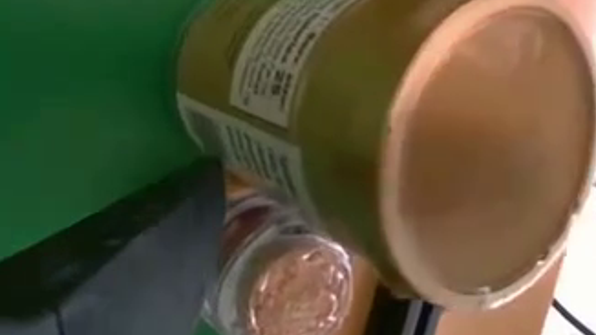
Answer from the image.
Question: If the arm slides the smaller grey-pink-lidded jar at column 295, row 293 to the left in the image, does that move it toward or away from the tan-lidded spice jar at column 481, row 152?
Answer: away from

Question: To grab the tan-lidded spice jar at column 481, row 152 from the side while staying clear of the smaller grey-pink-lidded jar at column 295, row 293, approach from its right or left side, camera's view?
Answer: right

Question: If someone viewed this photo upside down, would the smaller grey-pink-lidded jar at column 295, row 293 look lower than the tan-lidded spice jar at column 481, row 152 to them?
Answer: no

